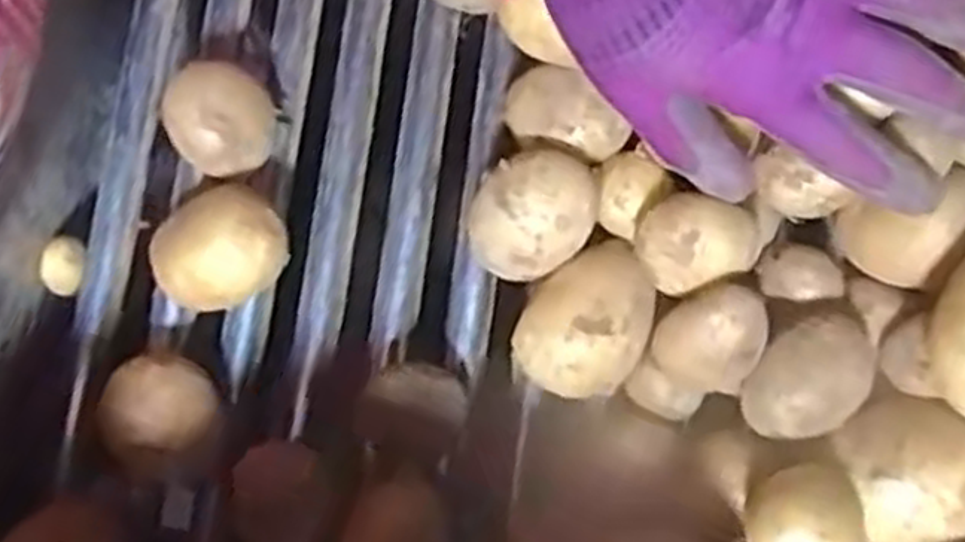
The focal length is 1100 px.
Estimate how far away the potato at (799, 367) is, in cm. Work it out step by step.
Endpoints: (745, 380), (875, 379)
Real size ≈ 4.9 cm
Size in pixels = √((875 - 745)² + (380 - 379)²) = 130 px
Depth = focal length · real size / size in pixels = 1100 · 4.9 / 130 = 41.5 cm
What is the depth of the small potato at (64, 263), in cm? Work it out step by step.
Endpoints: (62, 235), (62, 298)
Real size ≈ 2.6 cm
Size in pixels = 298 - 235 = 63 px
Depth = focal length · real size / size in pixels = 1100 · 2.6 / 63 = 45.4 cm
